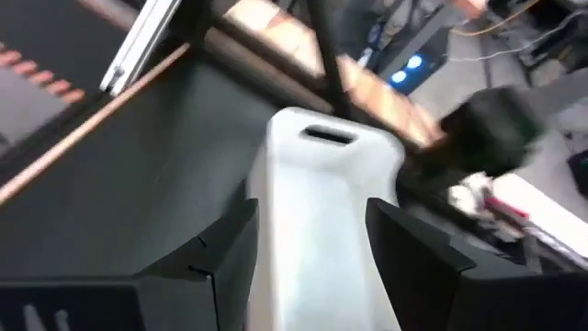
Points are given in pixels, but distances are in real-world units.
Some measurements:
The Euclidean distance from point (417, 163) to point (135, 119) measures 336 mm.
Point (258, 145) and point (375, 292) are 197 mm apart.
Between point (375, 292) and point (417, 163), the nearer to the camera turns out to be point (375, 292).
The vector from point (419, 268) to point (401, 108) has a length of 456 mm.
The camera sees point (258, 145) at a depth of 337 mm.
Checking point (135, 119) against point (403, 307), the one with less depth is point (403, 307).
